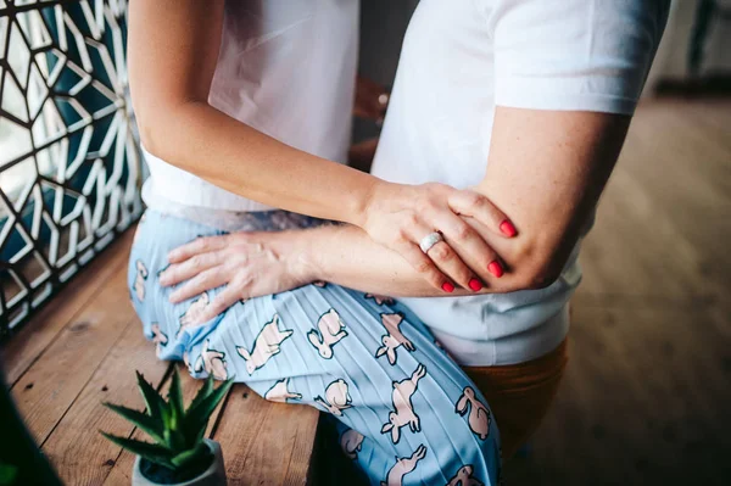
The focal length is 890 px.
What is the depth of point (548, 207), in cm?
85.0
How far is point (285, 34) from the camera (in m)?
0.986
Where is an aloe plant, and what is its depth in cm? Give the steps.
Position in the image: (171, 424)
Opposite edges: (118, 445), (232, 383)
Span in the image = sqrt((232 - 118)^2 + (445 - 383)^2) = 130 px
Actual span ≈ 11.5 cm
Depth = focal length * actual span / span in the image = 890 * 11.5 / 130 = 78.7 cm
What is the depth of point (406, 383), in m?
0.967
